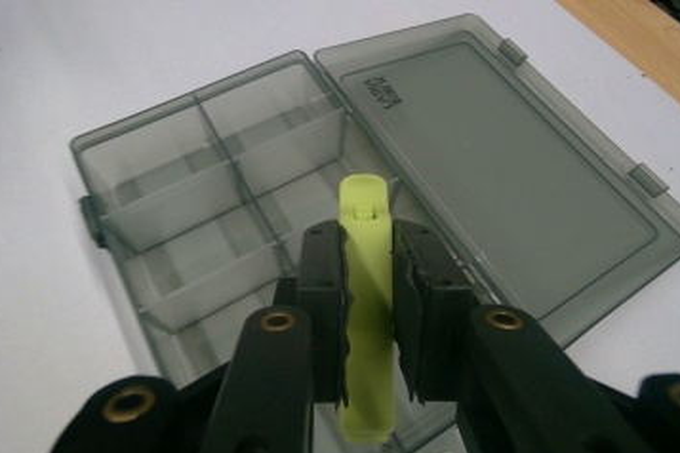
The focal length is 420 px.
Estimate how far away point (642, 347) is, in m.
0.21
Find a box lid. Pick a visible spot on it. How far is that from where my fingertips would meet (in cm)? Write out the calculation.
Where the fingertips would meet: pixel (361, 252), depth ≈ 11.2 cm
Box lid: pixel (562, 223), depth ≈ 22.7 cm
Forward = object depth - fingertip depth = 22.7 - 11.2 = 11.5 cm
Right of the fingertips ≈ 12.0 cm
Down from the fingertips ≈ -0.9 cm
Straight-line distance = sqrt(forward^2 + right^2 + down^2) = sqrt(11.5^2 + 12.0^2 + (-0.9)^2) = 16.6 cm
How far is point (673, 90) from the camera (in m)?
0.29
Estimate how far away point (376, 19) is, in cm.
30.2
